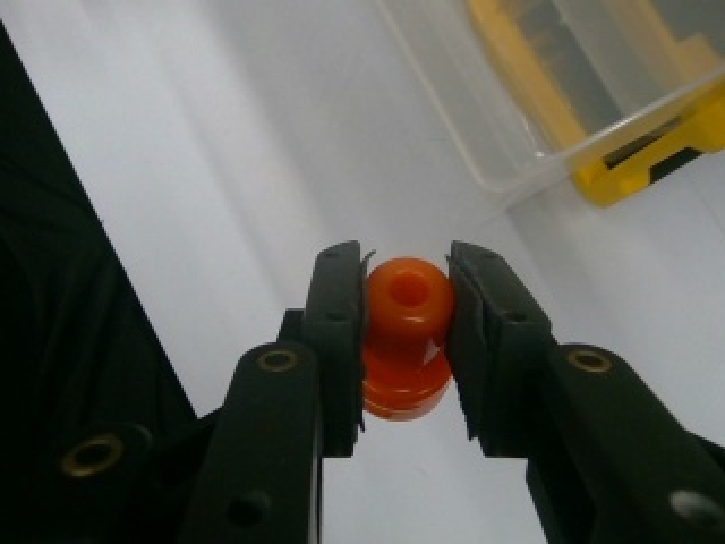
small orange knob pixel: (406, 334)
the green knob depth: not in view
distance camera to pixel (506, 379): 8 centimetres
depth of pixel (569, 230): 31 centimetres
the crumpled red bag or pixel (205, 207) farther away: not in frame
